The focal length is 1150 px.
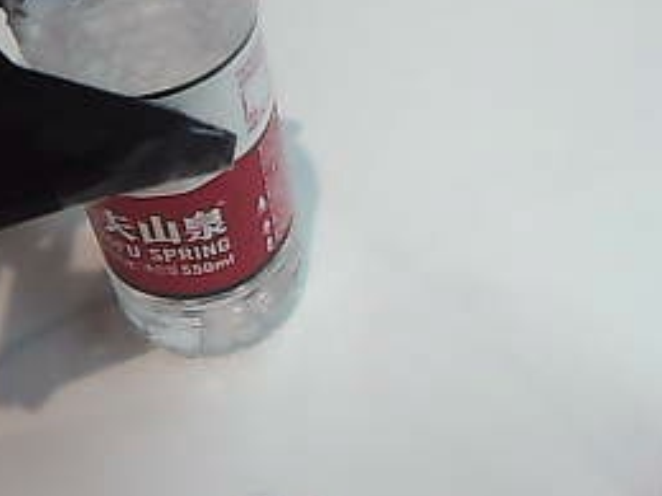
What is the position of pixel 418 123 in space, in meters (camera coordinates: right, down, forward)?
(0.034, -0.049, 0.452)

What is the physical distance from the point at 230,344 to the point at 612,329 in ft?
0.419

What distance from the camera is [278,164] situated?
342 millimetres

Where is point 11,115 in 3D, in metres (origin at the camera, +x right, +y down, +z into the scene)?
(-0.074, -0.031, 0.274)

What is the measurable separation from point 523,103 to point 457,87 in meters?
0.028

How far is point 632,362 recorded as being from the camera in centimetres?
38.1

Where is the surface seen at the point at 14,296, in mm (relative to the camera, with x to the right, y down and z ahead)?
(-112, 16, 425)

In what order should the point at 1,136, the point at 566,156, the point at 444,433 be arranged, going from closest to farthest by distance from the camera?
1. the point at 1,136
2. the point at 444,433
3. the point at 566,156

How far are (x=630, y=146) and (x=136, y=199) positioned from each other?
208mm

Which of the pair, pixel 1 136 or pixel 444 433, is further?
pixel 444 433

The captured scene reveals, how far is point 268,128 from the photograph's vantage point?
32.3 centimetres

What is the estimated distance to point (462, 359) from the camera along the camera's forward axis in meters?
0.389

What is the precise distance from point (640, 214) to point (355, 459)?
0.446ft

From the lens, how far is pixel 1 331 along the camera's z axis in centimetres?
41.6

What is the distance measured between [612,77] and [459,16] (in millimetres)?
73

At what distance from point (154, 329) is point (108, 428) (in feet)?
0.114

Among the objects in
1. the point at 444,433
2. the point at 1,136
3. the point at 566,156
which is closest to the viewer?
the point at 1,136

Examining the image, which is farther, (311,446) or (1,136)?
(311,446)

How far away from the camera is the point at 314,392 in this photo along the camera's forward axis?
388mm

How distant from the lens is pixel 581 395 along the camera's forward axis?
377 mm

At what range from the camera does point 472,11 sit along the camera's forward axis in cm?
48.8

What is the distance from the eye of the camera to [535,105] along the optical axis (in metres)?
0.452
